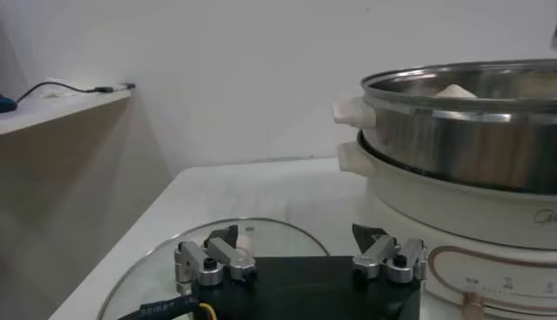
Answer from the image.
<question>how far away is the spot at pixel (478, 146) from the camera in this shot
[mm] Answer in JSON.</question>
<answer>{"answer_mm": 228}</answer>
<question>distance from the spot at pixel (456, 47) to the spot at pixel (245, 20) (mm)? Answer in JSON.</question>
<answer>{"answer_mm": 459}</answer>
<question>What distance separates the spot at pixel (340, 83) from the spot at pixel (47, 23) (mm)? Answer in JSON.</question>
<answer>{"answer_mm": 676}</answer>
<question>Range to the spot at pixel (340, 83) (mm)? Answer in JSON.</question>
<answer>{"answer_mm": 657}</answer>
